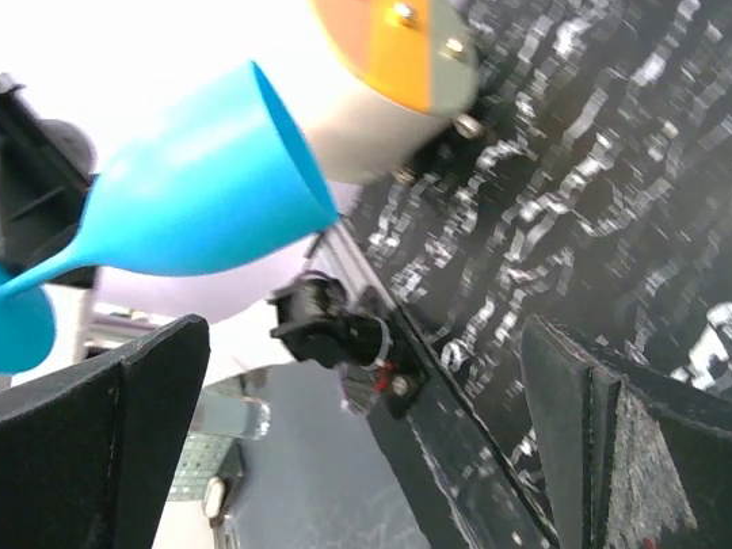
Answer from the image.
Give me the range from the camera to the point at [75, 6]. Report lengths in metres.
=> around 0.641m
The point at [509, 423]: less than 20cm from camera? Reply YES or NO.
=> NO
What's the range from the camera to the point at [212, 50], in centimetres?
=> around 71.5cm
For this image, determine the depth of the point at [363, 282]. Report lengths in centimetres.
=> around 76.1cm
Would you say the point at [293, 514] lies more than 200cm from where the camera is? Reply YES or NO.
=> NO
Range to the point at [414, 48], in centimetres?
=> around 56.9cm
